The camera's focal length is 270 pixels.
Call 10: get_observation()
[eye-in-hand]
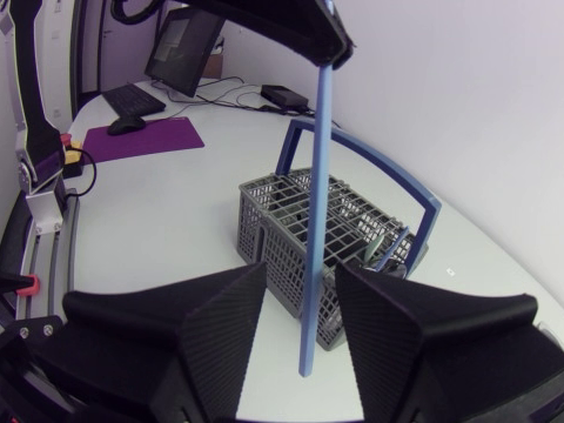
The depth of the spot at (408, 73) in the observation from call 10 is 687 millimetres.
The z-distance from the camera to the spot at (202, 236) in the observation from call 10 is 423 millimetres.
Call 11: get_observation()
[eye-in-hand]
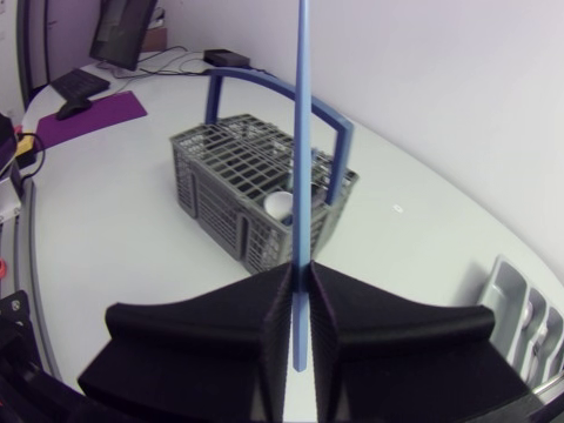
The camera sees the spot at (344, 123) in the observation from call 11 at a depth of 232 millimetres.
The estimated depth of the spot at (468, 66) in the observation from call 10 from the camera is 513 millimetres.
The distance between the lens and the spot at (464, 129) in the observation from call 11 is 546 millimetres.
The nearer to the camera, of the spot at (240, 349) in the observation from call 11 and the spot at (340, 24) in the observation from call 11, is the spot at (240, 349) in the observation from call 11.
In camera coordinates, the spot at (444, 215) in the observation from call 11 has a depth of 505 millimetres.
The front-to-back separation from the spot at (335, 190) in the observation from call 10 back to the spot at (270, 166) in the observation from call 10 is 275 millimetres.
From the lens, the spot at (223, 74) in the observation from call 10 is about 2016 millimetres away.
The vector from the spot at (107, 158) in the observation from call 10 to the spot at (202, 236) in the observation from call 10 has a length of 375 millimetres.
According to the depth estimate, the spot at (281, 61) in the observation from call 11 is 938 millimetres from the camera.
